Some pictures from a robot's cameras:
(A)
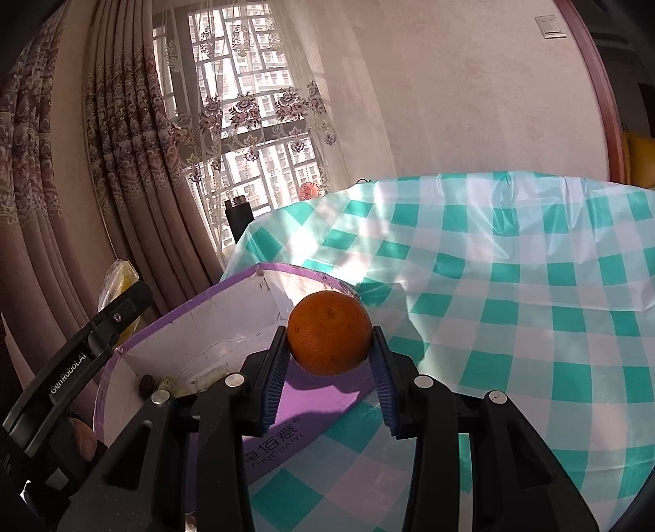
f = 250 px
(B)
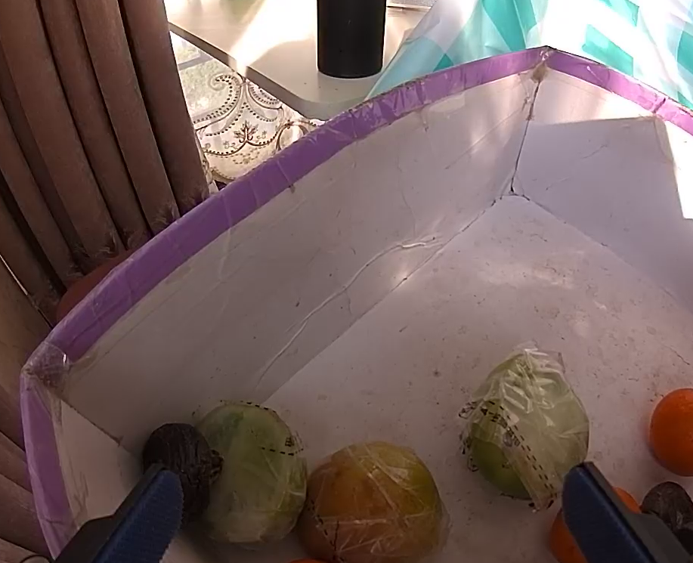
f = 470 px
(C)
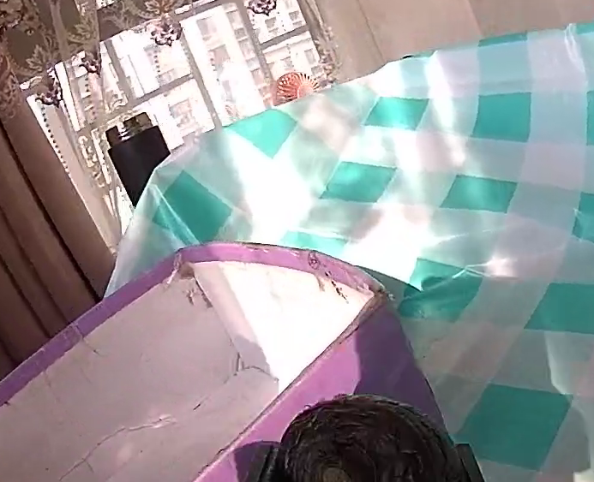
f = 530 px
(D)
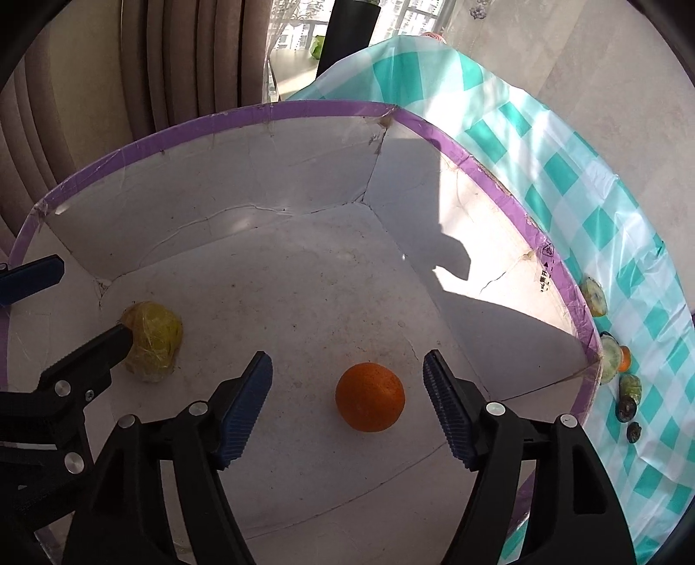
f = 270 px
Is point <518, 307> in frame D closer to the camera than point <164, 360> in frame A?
Yes
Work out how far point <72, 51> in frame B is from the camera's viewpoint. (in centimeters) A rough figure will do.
49 cm
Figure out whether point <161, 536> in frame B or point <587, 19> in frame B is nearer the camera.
Point <161, 536> in frame B
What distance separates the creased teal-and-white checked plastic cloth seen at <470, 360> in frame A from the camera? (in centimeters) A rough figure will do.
26 cm
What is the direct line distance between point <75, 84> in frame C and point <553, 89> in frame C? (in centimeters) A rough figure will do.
91 cm
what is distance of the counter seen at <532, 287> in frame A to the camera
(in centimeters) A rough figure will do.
32 cm
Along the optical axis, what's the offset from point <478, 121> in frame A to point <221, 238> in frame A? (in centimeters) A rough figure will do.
37 cm
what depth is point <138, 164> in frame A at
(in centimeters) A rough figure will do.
63 cm
